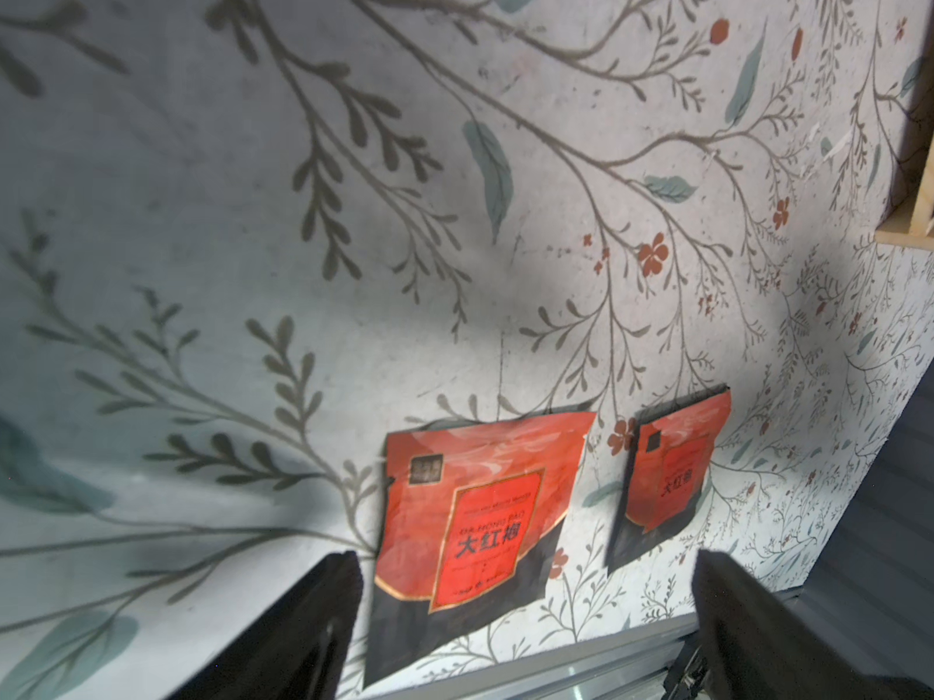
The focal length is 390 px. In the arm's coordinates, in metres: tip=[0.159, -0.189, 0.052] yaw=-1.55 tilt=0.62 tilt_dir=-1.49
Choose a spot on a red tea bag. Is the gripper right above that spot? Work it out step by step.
Red tea bag: pixel (476, 520)
Going straight down, the gripper lands at: (452, 477)
Offset right in the image ~ 0.007 m
Offset up in the image ~ -0.019 m
Image right, in the arm's axes = (cos(yaw), sin(yaw)) = (cos(-1.55), sin(-1.55)) = (0.021, -1.000)
Image up, in the arm's axes = (-sin(yaw), cos(yaw)) = (1.000, 0.021)
Move = offset right * image right + offset up * image up = 0.007 * (0.021, -1.000) + (-0.019) * (1.000, 0.021) = (-0.019, -0.007) m
New position = tip + move = (0.159, -0.189) + (-0.019, -0.007) = (0.140, -0.196) m
Distance to move = sqrt((-0.019)**2 + (-0.007)**2) = 0.02025 m
Lined up (within 0.02 m)? 0.02025 >= 0.02, so no
